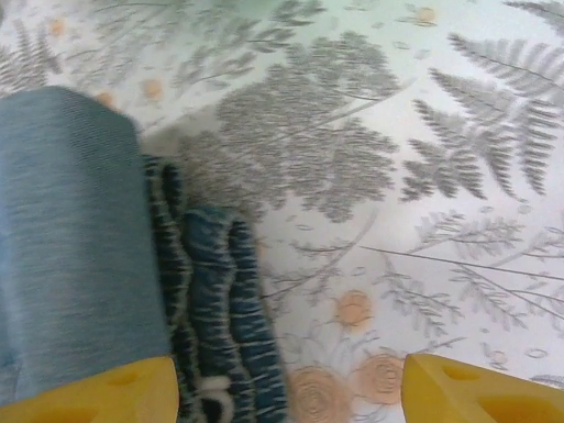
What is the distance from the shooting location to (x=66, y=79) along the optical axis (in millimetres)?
316

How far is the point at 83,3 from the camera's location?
315 mm

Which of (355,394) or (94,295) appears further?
(355,394)

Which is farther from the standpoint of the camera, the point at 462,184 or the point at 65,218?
the point at 462,184

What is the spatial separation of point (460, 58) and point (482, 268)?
0.108m

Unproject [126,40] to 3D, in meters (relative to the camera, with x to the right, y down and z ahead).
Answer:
(-0.108, -0.119, 0.298)

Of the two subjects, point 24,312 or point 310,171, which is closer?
point 24,312

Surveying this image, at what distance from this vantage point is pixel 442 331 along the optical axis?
215 millimetres

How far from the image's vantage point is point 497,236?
20.9 centimetres

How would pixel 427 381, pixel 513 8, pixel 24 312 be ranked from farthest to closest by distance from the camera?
pixel 513 8 > pixel 24 312 > pixel 427 381

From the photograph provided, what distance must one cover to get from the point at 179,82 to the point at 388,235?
166mm

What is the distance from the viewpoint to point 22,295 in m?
0.149

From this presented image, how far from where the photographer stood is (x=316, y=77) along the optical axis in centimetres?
24.7

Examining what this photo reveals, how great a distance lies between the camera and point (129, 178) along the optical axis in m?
0.188

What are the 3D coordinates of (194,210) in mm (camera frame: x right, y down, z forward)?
(-49, -1, 238)

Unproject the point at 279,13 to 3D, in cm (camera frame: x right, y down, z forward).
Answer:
(-0.1, -11.9, 25.8)

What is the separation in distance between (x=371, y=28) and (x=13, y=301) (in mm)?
215

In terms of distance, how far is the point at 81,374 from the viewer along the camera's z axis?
14.6 centimetres

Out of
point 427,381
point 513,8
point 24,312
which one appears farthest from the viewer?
point 513,8

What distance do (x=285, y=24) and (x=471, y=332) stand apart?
0.656ft

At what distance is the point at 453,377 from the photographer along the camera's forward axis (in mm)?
79

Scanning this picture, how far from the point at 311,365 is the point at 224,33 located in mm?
207

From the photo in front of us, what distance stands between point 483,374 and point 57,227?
0.145 m
